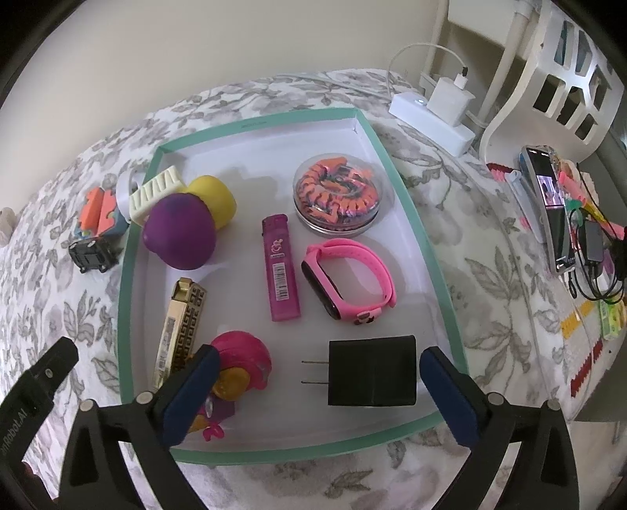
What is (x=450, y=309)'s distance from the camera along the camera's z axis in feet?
0.451

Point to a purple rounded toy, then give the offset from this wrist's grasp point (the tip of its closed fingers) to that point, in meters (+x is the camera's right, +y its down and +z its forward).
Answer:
(180, 237), offset (-0.088, -0.061, 0.004)

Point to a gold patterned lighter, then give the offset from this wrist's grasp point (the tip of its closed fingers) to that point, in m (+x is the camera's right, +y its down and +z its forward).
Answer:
[180,329], offset (-0.092, -0.001, 0.009)

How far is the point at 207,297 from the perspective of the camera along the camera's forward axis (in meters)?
0.167

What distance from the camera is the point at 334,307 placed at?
0.148 m

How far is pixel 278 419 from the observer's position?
0.451 feet

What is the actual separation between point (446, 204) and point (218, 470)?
302 millimetres

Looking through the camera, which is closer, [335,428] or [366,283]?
[335,428]

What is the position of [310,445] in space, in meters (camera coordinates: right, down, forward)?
(-0.005, 0.112, 0.131)

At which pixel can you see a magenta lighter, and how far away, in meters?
[279, 267], 0.164 meters

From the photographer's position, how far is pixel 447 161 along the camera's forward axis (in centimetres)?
23.3

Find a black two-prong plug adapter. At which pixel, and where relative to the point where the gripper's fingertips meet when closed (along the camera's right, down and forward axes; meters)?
(372, 372), offset (0.029, 0.017, -0.006)

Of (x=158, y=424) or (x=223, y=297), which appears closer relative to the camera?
(x=158, y=424)

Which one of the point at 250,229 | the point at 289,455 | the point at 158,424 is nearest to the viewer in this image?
the point at 158,424

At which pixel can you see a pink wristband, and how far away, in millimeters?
[344,278], 173 millimeters

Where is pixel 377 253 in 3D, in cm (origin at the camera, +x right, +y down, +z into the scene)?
(4.6, -1.8, 18.1)

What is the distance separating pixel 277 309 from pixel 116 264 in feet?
0.596

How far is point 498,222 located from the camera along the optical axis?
0.202 m

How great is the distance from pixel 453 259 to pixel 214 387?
20.0cm

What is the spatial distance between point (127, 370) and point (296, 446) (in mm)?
133

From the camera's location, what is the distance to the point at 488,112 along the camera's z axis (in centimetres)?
24.6

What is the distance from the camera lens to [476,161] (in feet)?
0.785
